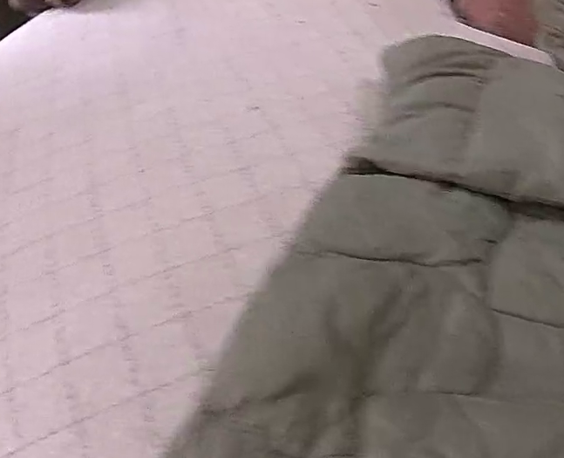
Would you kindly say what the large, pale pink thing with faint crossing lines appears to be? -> It appears to be a quilted surface, perhaps a bed or mattress.
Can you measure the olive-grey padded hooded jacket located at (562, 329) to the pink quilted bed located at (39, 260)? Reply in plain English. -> Taking depth into account, the olive-grey padded hooded jacket located at (562, 329) and the pink quilted bed located at (39, 260) are 30.3 cm apart.
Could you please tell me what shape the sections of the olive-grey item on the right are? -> The sections are roughly rectangular, with soft, rounded edges.
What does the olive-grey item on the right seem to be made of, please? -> It seems to be made of soft fabric with padding inside.
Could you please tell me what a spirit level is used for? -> A spirit level is used to check whether a surface is perfectly horizontal or vertical.
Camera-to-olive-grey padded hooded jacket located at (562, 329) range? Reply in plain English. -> By my estimate, the olive-grey padded hooded jacket located at (562, 329) is 23.2 cm from the camera.
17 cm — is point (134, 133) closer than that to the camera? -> No
